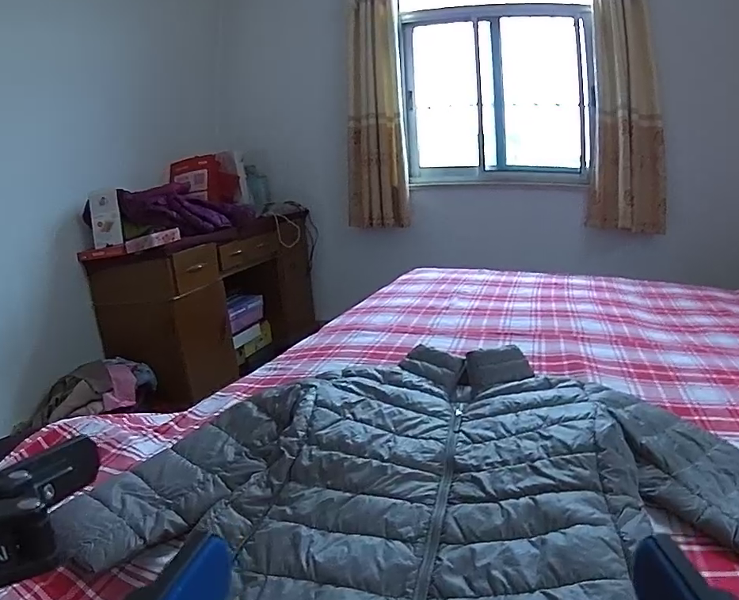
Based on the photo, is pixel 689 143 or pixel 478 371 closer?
pixel 478 371

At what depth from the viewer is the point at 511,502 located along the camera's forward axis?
0.361 meters

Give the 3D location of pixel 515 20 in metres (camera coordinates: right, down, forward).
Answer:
(0.619, -1.352, 1.944)

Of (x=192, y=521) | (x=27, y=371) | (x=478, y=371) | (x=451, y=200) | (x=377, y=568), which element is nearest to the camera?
(x=377, y=568)

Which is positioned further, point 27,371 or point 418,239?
point 418,239

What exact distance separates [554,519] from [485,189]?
194.5 centimetres

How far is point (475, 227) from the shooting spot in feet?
7.100

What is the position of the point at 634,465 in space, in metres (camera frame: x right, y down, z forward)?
(0.245, 0.147, 0.381)

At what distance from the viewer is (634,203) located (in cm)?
178.0

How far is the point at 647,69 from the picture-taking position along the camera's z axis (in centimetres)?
163.3

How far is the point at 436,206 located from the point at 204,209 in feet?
3.372

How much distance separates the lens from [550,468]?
38.6 centimetres

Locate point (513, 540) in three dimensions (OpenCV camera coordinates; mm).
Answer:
(108, 180, 322)

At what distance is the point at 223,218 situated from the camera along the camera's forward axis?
1.837 metres

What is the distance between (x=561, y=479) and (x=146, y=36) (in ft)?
8.061

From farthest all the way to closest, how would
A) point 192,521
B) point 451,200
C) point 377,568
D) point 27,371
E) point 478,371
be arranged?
point 451,200 → point 27,371 → point 478,371 → point 192,521 → point 377,568

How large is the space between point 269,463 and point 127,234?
155.4 centimetres

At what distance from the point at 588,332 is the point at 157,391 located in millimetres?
1536

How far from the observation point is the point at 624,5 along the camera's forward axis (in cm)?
159.4

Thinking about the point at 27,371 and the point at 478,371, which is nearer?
the point at 478,371

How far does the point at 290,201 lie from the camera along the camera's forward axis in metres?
2.456

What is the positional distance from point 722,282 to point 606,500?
1.962 meters

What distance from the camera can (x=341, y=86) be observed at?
223.3 cm
